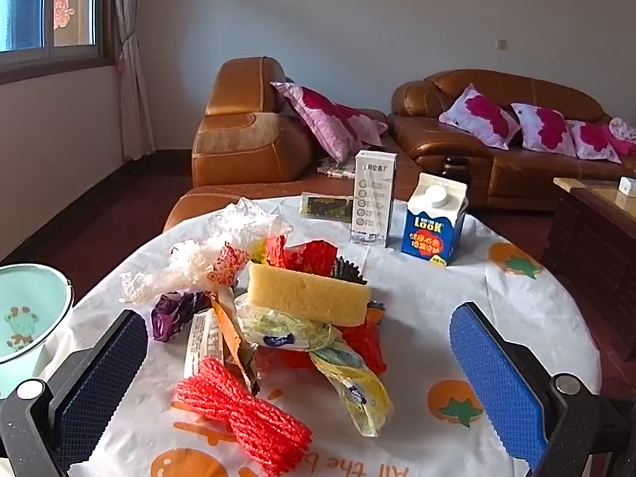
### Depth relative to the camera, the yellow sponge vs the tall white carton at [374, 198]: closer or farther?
closer

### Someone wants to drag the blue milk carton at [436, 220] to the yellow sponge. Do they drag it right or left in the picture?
left

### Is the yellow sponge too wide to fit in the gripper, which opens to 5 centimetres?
No

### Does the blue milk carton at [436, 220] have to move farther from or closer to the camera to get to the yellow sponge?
closer

